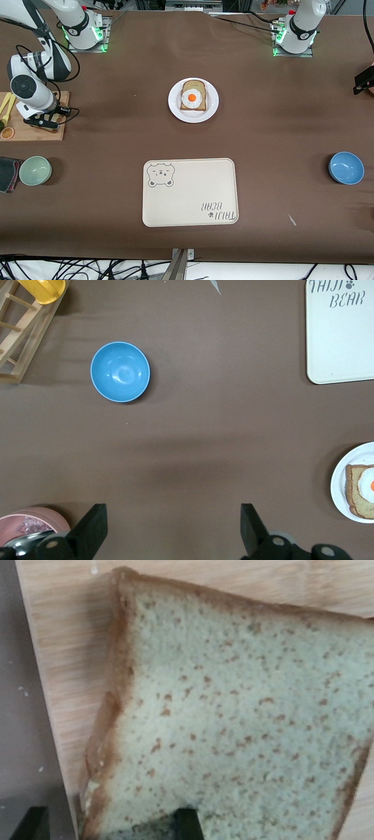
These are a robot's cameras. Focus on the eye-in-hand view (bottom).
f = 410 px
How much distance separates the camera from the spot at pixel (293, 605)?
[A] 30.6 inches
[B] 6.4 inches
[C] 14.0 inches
[B]

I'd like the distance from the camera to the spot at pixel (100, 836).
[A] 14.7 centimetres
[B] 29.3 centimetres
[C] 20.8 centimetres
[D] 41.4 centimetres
[A]

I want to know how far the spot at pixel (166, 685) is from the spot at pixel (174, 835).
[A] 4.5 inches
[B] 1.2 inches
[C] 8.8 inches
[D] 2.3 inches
[D]

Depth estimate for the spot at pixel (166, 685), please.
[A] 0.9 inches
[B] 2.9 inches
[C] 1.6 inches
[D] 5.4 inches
[D]

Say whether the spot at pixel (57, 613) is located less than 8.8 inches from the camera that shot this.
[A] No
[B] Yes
[B]

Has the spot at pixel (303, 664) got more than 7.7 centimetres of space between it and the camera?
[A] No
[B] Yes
[B]

